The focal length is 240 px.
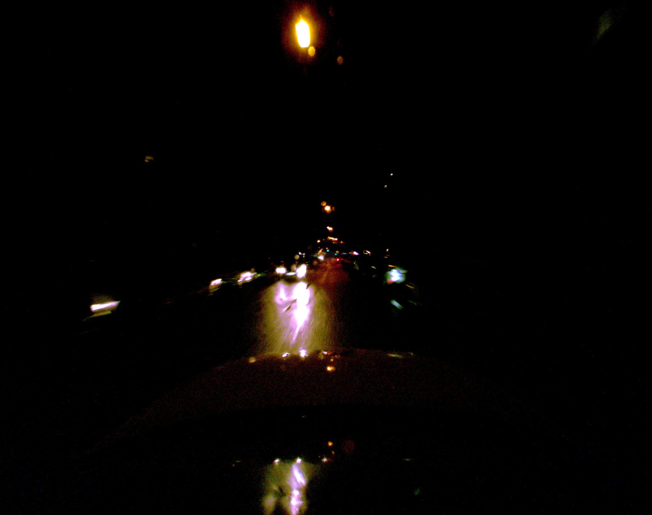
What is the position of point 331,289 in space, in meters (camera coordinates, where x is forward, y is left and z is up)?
(11.51, -0.06, -1.55)

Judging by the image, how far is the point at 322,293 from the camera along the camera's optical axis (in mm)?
10417

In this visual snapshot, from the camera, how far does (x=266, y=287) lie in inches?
484

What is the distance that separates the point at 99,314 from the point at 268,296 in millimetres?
4985

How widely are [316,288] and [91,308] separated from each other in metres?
8.11

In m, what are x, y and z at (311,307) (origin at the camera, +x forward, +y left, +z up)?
(7.38, 0.59, -1.54)

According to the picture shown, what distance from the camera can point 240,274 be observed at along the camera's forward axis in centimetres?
1345

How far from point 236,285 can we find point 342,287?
570cm

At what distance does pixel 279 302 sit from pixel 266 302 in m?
0.57

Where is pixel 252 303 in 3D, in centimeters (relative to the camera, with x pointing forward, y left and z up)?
(803, 256, -154)

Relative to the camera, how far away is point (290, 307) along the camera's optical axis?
750 centimetres

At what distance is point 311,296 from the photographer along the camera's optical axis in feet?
31.4

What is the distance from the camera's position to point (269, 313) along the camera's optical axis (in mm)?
6683

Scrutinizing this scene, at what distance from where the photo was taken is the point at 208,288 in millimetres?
10066

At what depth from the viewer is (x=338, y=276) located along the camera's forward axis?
19.4 meters

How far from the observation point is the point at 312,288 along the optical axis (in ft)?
39.5

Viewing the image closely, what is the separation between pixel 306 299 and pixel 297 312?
2336 millimetres
